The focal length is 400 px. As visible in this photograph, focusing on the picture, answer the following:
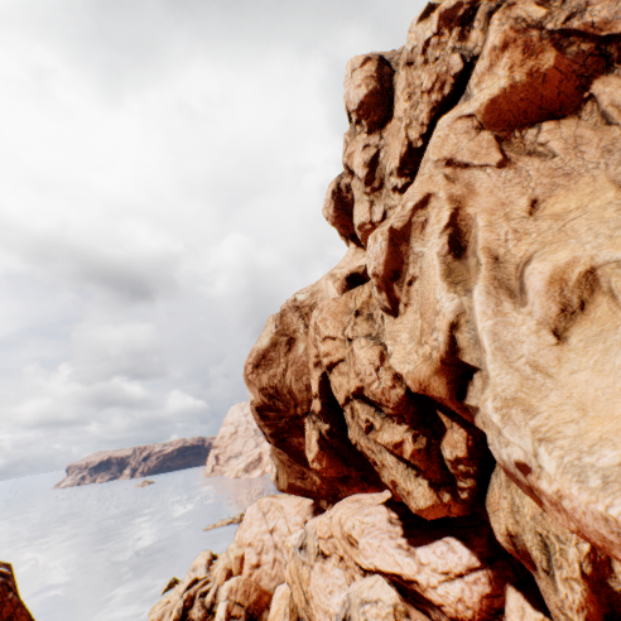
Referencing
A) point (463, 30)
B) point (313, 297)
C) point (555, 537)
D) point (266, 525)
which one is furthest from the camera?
point (266, 525)

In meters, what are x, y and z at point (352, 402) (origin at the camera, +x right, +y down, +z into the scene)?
(1.53, 3.26, 14.45)

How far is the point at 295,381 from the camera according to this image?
26.9 meters

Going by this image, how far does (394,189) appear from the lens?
52.9ft

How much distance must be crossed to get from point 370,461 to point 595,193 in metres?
11.4

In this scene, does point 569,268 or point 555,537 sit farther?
point 555,537

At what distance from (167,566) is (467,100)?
7045 cm

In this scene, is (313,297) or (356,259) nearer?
(356,259)

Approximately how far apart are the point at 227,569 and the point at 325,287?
1181 inches

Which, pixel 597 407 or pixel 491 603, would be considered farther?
pixel 491 603

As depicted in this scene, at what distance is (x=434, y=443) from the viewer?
12.0 metres

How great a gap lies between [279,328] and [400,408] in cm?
1686

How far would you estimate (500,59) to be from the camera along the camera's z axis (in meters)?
12.6

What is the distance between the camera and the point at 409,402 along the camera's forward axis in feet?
39.3

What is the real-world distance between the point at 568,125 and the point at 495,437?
10.4m

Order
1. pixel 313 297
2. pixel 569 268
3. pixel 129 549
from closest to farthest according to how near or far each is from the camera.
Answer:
1. pixel 569 268
2. pixel 313 297
3. pixel 129 549

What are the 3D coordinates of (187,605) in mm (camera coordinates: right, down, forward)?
(-10897, 26216, 36821)

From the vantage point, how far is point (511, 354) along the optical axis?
7.13 meters

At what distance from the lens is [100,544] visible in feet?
266

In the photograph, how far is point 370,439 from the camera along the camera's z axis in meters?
14.0

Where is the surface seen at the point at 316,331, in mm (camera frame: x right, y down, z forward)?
(239, 786, 15455)

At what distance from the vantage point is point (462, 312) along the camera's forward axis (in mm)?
9192

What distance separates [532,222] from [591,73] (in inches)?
271
